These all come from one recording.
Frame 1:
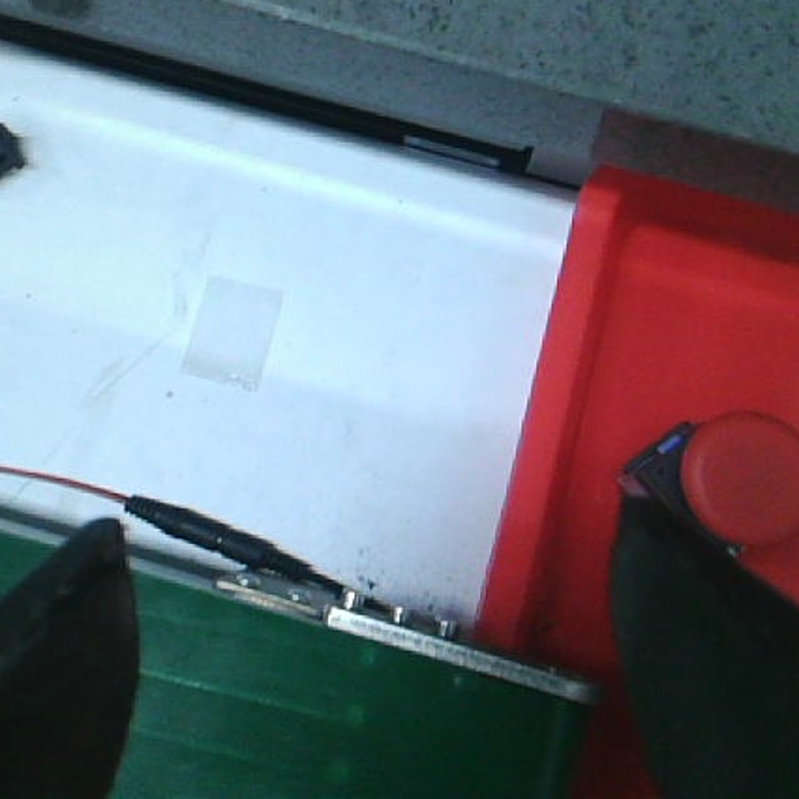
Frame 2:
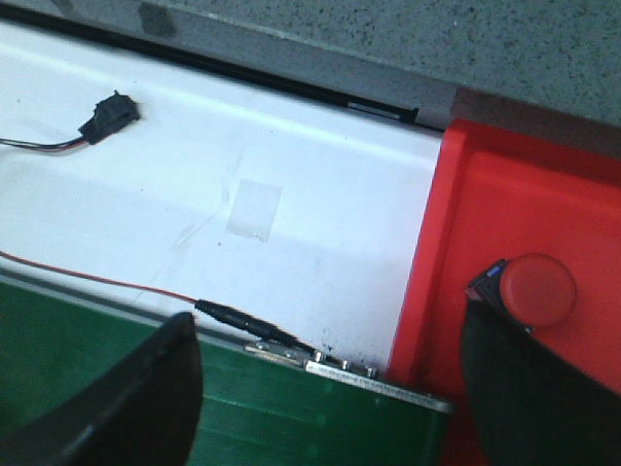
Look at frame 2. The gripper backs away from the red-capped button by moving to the left.
